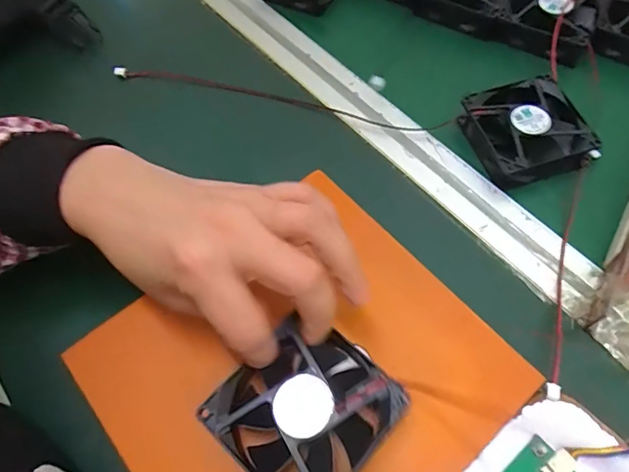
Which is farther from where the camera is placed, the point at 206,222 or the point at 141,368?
the point at 141,368

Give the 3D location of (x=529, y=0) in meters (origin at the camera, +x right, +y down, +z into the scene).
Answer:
(0.195, -0.214, 0.408)

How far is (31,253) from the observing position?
309mm

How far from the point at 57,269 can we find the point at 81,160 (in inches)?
4.54

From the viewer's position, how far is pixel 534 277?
0.310m

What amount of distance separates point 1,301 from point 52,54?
253 millimetres

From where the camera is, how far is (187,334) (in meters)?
0.288

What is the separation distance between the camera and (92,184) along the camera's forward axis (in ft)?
0.815

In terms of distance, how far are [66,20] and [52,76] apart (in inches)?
2.25

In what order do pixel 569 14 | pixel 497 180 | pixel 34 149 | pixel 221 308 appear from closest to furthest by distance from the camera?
pixel 221 308, pixel 34 149, pixel 497 180, pixel 569 14

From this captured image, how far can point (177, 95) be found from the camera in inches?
17.07

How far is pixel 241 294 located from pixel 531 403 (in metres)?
0.175

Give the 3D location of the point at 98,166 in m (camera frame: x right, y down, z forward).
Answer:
(-0.113, -0.037, 0.255)

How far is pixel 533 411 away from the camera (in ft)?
0.837

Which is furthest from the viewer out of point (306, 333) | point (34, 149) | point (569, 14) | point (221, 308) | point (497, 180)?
point (569, 14)

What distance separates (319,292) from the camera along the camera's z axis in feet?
0.687

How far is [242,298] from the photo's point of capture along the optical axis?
21.4 centimetres

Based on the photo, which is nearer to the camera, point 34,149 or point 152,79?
point 34,149

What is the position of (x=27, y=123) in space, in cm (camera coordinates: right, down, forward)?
(-17.1, -6.8, 29.4)

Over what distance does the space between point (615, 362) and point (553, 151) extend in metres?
0.152

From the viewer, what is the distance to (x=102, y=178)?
24.9 centimetres

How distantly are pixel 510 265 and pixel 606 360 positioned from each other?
0.268 ft

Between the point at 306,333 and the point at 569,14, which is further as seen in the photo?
the point at 569,14
